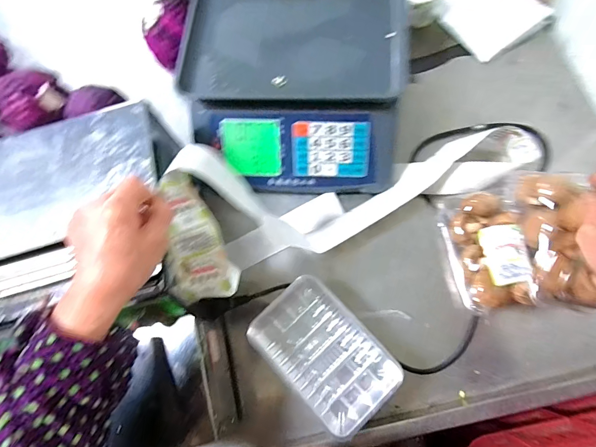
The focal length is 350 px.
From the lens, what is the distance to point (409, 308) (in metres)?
0.51

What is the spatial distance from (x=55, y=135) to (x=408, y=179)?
499 mm

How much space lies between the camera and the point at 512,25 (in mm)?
608

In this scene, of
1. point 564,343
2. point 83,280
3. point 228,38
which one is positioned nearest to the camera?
point 83,280

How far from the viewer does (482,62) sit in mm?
608

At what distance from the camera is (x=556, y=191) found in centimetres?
41.3

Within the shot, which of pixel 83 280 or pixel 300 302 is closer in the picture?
pixel 83 280

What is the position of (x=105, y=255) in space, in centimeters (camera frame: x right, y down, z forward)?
(-15.2, 2.6, 28.5)

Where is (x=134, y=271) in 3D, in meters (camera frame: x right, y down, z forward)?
(-0.137, 0.040, 0.300)

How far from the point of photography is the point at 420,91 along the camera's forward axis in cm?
63.1

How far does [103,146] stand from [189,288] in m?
0.23

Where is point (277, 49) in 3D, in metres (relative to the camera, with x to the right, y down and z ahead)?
(-0.029, -0.267, 0.540)

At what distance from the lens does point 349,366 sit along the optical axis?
0.44 metres

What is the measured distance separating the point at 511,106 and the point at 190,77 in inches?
21.55

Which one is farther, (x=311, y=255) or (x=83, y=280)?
(x=311, y=255)

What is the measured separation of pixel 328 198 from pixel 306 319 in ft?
0.66

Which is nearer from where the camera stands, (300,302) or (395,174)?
(300,302)

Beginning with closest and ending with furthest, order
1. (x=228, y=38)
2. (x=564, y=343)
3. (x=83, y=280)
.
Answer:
(x=83, y=280)
(x=564, y=343)
(x=228, y=38)

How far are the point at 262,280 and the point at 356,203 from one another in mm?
198

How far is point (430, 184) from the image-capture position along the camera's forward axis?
1.677 feet

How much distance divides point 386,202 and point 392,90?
161mm

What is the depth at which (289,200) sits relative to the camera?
0.57 metres

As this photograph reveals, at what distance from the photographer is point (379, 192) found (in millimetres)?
548
